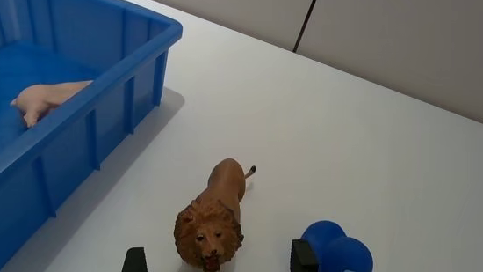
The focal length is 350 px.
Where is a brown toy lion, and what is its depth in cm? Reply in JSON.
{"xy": [208, 237], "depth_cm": 14.7}
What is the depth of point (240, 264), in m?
0.214
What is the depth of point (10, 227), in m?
0.172
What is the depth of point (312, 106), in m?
0.367
